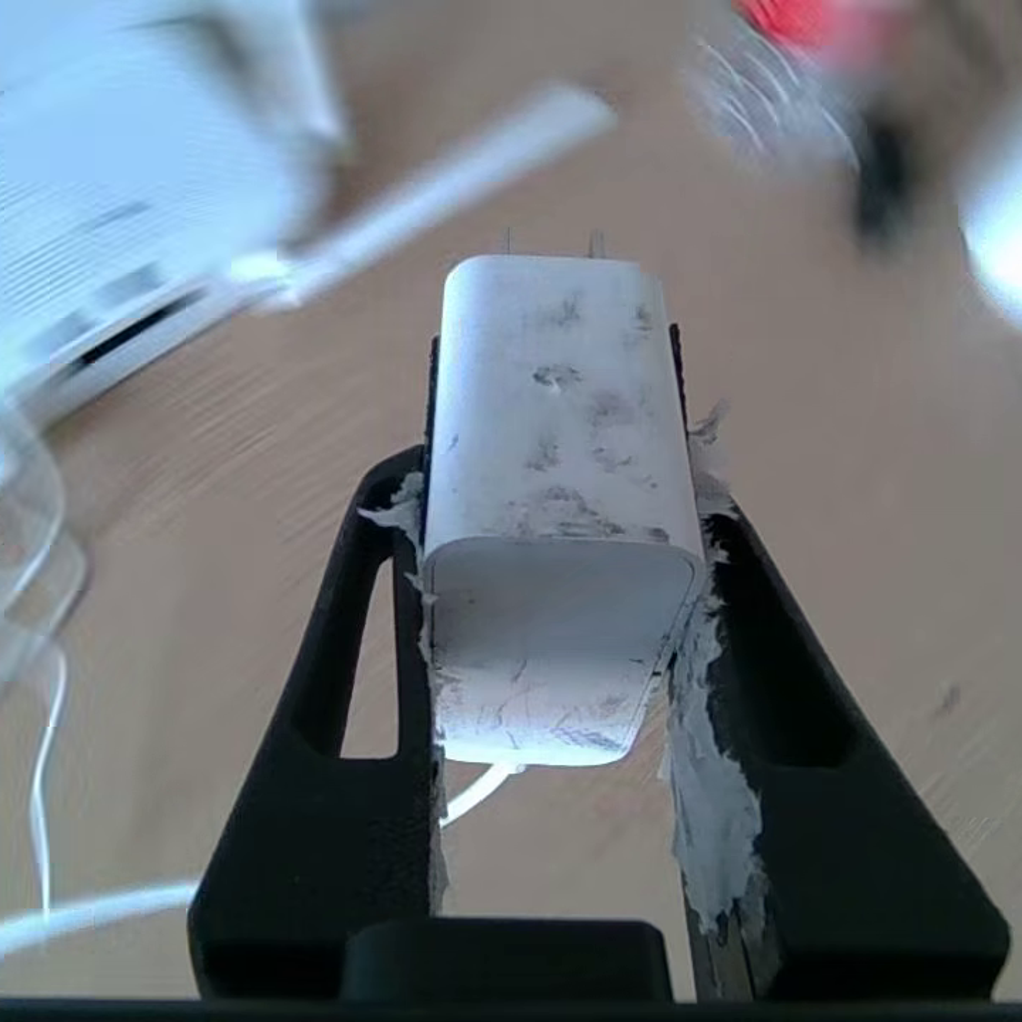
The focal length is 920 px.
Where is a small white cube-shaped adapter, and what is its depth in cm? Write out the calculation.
Location: (562, 569)
Opposite edges: (427, 510), (694, 510)
Size in pixels = 694 - 427 = 267 px
Actual size ≈ 2.7 cm
Distance from the camera = focal length × actual size / size in pixels = 920 × 2.7 / 267 = 9.3 cm
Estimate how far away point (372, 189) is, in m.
0.409
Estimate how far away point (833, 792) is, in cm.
7.6
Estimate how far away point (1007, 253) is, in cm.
37.9
